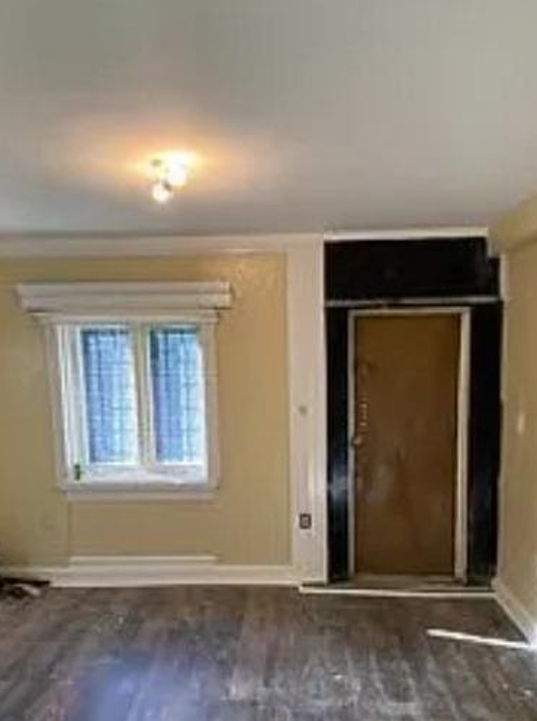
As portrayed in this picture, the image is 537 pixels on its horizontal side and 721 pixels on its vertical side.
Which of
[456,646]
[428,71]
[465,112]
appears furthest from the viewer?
[456,646]

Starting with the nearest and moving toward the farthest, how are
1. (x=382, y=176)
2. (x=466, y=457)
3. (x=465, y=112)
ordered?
(x=465, y=112) < (x=382, y=176) < (x=466, y=457)

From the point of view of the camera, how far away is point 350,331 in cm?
482

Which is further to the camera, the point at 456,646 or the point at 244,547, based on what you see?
the point at 244,547

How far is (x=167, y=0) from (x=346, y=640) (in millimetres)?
3297

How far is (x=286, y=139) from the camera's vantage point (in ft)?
8.21

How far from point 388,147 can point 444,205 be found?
4.21 ft

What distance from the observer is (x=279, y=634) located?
4.03 meters

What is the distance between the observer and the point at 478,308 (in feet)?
15.3

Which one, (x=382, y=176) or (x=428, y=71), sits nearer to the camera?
(x=428, y=71)

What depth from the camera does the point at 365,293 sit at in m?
4.72

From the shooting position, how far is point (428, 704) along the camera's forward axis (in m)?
3.19

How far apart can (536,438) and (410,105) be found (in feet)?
7.58

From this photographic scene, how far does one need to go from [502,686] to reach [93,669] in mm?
1895

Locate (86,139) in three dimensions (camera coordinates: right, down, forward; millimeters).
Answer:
(-566, -681, 2433)

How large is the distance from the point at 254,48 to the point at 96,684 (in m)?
2.85

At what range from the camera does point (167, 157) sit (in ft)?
8.70

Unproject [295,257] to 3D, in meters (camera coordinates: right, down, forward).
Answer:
(0.16, -0.62, 4.75)

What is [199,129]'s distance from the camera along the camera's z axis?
236 centimetres

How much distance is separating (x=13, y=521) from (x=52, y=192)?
252cm

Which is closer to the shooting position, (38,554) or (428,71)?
(428,71)

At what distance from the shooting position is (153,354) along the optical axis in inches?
194

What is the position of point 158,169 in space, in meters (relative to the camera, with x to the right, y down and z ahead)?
(-0.39, -0.68, 2.77)
